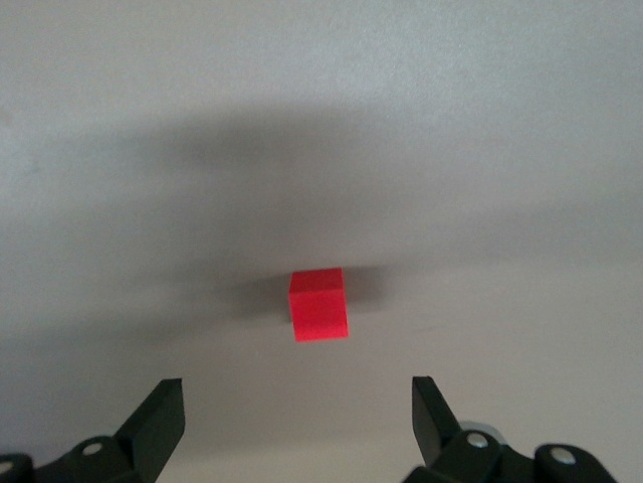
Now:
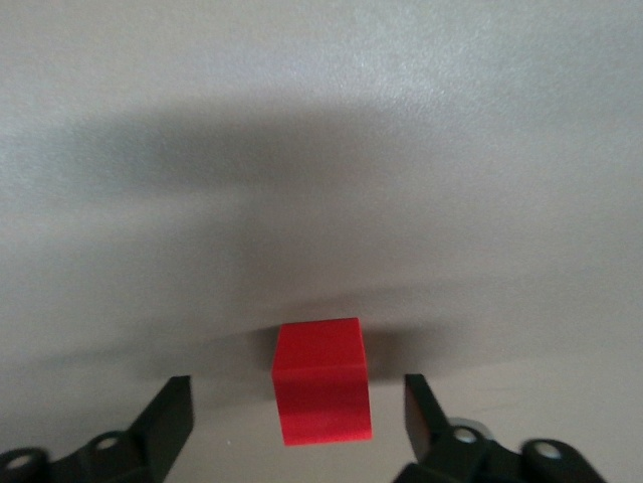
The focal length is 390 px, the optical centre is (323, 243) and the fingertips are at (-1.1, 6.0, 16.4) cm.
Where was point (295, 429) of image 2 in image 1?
[302, 331]
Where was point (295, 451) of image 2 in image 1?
[303, 345]
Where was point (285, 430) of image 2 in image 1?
[296, 332]
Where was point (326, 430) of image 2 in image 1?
[321, 332]
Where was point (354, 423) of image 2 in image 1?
[338, 327]
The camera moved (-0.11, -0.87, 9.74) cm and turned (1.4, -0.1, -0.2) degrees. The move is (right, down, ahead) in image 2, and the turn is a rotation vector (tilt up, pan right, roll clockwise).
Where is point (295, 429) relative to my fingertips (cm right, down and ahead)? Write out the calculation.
Same point in image 1: (302, 331)
Lens distortion: small
With the camera's turn undone = (302, 331) rotated by (-1.4, 0.1, 0.2) degrees = (302, 341)
Disparity in y = 341 − 429 = -88 px
Pixels from centre = 341 − 243 = 98 px
Depth = (focal length × move down − pixels from centre × move ahead) ÷ disparity = (390 × (-0.87) − 98 × 9.74) ÷ (-88) = (-339.3 − 954.52) ÷ (-88) = -1293.82 ÷ (-88) = 14.7 cm
Right of the camera = (x − centre x) × depth ÷ focal length = (295 − 323) × 14.7 ÷ 390 = -1.1 cm
Down from the camera = (y − centre y) × depth ÷ focal length = (429 − 243) × 14.7 ÷ 390 = 7.0 cm
Offset = (right, down, depth) − fingertips = (-1.1, 7.0, 14.7) − (-1.1, 6.0, 16.4) = (0.0, 1.0, -1.7) cm
Is that point where the fingertips would close? yes
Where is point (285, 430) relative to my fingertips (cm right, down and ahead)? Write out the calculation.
Same point in image 1: (296, 332)
Lens distortion: small
With the camera's turn undone = (296, 332) rotated by (-1.4, 0.1, 0.2) degrees = (296, 342)
Disparity in y = 342 − 430 = -88 px
Pixels from centre = 342 − 243 = 99 px
Depth = (focal length × move down − pixels from centre × move ahead) ÷ disparity = (390 × (-0.87) − 99 × 9.74) ÷ (-88) = (-339.3 − 964.26) ÷ (-88) = -1303.56 ÷ (-88) = 14.8 cm
Right of the camera = (x − centre x) × depth ÷ focal length = (285 − 323) × 14.8 ÷ 390 = -1.4 cm
Down from the camera = (y − centre y) × depth ÷ focal length = (430 − 243) × 14.8 ÷ 390 = 7.1 cm
Offset = (right, down, depth) − fingertips = (-1.4, 7.1, 14.8) − (-1.1, 6.0, 16.4) = (-0.3, 1.1, -1.6) cm
Is that point where the fingertips would close? yes
